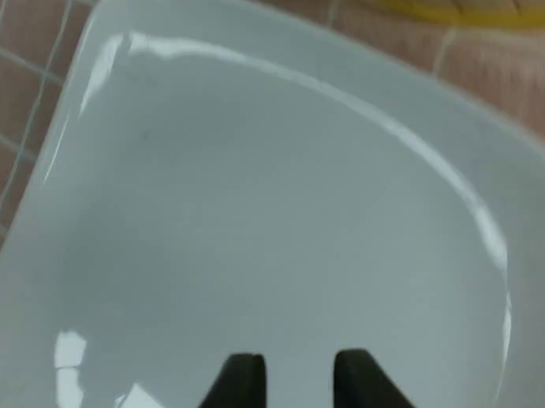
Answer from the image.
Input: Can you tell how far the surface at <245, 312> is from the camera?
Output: 30.0 centimetres.
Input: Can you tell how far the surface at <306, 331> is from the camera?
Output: 28.5 centimetres.
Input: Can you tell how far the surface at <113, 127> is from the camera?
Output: 33.7 centimetres.
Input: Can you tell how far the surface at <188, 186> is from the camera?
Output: 31.8 centimetres.
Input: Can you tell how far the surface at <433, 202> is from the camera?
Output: 26.2 centimetres.
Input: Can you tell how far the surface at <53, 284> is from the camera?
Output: 34.9 centimetres.
